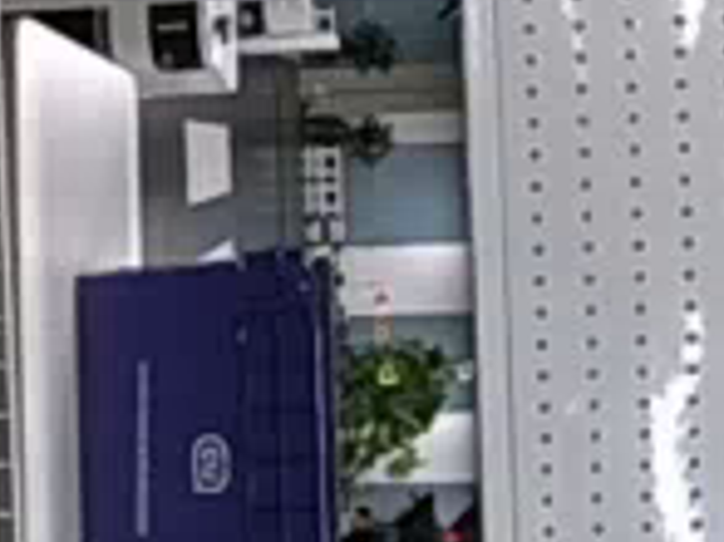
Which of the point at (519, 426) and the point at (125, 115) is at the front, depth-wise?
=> The point at (519, 426).
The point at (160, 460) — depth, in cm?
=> 142 cm.
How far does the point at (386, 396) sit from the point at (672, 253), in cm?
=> 871 cm.
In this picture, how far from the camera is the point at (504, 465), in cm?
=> 56 cm.
